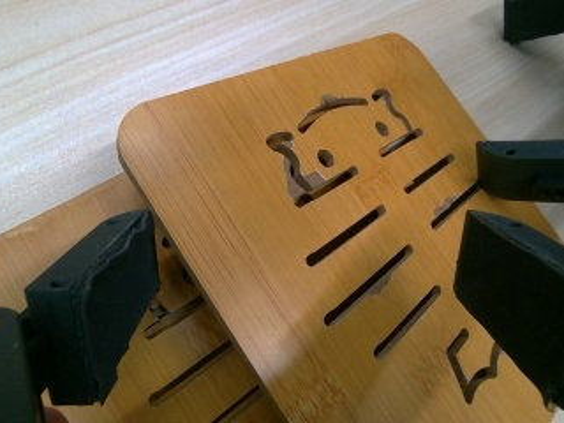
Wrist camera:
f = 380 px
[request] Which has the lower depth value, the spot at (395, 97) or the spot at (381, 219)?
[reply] spot at (381, 219)
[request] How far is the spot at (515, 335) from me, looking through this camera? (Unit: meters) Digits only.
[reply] 0.076
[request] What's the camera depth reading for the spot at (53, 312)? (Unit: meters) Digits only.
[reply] 0.059
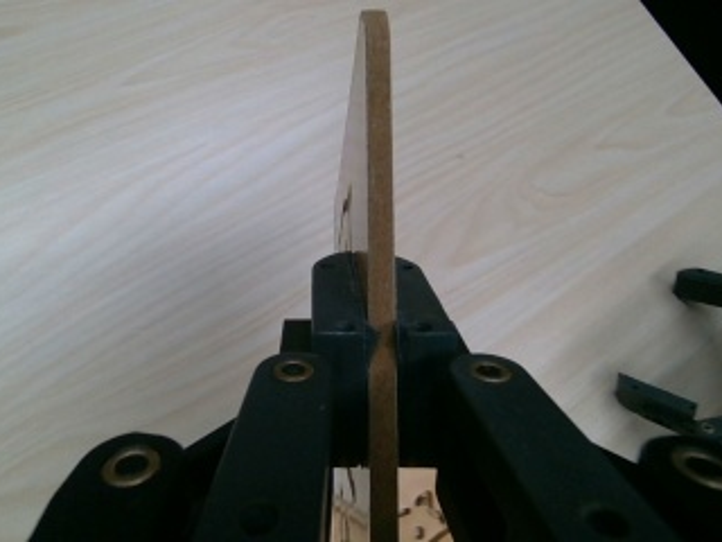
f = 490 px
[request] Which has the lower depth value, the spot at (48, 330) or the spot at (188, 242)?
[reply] spot at (48, 330)
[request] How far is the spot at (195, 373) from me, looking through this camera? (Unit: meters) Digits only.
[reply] 0.242
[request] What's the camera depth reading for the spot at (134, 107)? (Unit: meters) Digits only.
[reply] 0.273
